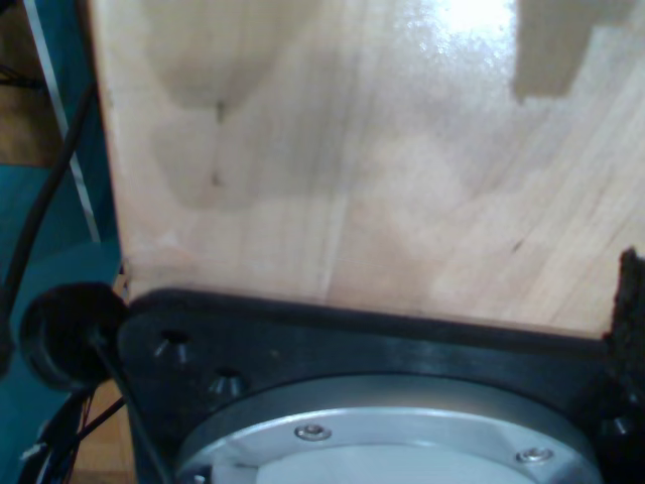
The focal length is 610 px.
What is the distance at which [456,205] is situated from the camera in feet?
0.355

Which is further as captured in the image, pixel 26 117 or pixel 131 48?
pixel 26 117

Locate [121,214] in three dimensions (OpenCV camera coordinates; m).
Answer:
(-0.036, -0.006, 0.112)

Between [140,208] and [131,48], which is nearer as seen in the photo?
[131,48]

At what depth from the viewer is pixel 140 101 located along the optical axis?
0.316 feet

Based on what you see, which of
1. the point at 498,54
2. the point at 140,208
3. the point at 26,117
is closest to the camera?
the point at 498,54

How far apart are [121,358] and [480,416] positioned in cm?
8.0

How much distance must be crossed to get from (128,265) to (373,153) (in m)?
0.054

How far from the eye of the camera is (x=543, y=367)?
13.2 cm

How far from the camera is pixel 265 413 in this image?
13.9 centimetres

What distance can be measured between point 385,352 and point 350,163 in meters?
0.046

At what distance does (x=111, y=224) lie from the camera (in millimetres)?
994

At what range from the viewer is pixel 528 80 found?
9.2 cm

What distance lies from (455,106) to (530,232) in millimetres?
31

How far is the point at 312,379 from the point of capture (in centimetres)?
14.0

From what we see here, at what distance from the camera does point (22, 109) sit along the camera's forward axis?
0.906 m

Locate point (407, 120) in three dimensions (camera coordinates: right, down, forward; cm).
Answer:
(1.4, -2.0, 9.7)
